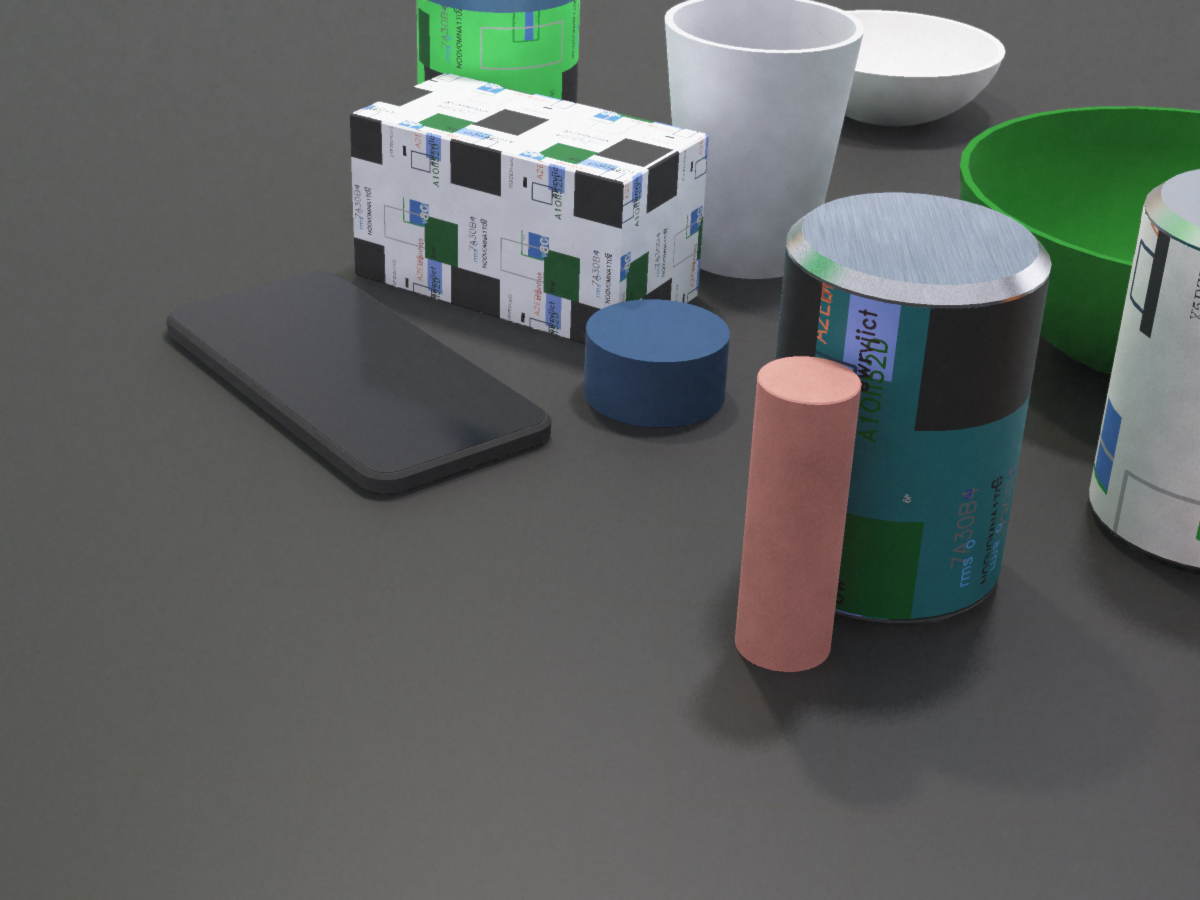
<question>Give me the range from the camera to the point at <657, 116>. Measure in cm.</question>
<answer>approximately 92.8 cm</answer>
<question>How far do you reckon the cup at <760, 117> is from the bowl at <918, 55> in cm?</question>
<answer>approximately 29.1 cm</answer>
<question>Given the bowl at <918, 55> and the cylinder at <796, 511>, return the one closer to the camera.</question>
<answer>the cylinder</answer>
